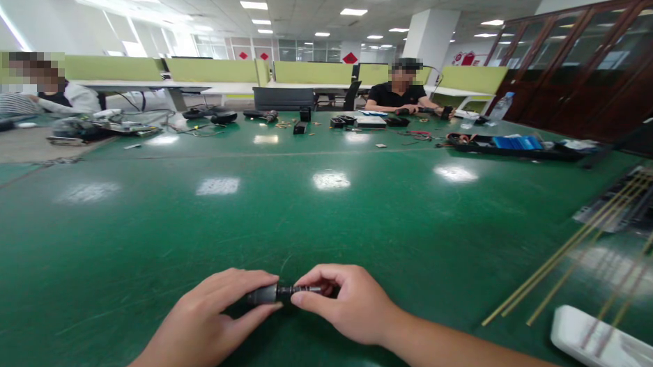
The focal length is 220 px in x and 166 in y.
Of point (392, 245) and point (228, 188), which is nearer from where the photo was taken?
point (392, 245)

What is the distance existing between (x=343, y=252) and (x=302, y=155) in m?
0.479

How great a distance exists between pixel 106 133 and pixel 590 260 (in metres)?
1.477

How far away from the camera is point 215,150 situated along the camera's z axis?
776 mm

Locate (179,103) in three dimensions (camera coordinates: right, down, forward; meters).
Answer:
(-2.672, -1.939, 3.715)

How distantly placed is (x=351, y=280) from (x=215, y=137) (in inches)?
36.01

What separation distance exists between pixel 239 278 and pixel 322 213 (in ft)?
0.812

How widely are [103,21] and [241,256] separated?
10587 millimetres

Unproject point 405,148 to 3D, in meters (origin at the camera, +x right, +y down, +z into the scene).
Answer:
(0.317, -0.188, 0.857)

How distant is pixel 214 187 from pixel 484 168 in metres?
0.826

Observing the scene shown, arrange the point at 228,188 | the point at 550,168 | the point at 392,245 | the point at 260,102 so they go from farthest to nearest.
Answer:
the point at 260,102 > the point at 550,168 > the point at 228,188 > the point at 392,245

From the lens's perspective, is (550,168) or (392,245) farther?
(550,168)

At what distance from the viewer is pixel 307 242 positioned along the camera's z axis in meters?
0.407

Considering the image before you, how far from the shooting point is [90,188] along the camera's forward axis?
532 millimetres

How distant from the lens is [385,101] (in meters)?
1.637

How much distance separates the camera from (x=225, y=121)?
1050 mm

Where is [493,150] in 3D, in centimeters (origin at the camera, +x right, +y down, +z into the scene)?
(65.3, -17.2, 84.3)

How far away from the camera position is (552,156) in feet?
2.712

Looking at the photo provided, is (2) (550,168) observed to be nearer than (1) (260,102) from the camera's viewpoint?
Yes

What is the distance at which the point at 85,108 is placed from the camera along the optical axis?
1480 mm

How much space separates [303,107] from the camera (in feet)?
3.587

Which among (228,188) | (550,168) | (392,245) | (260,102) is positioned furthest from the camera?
(260,102)

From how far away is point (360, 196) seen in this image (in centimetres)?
54.5
